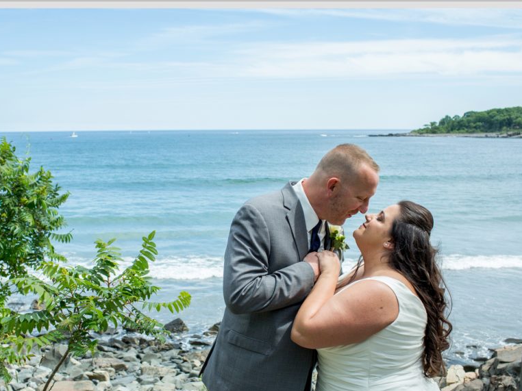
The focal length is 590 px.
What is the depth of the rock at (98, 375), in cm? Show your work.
Edge pixels: (86, 375), (109, 375)
Actual size ≈ 37.8 cm
Apparent size = 109 - 86 = 23 px
Distance = focal length · actual size / apparent size = 590 · 37.8 / 23 = 969.7 cm
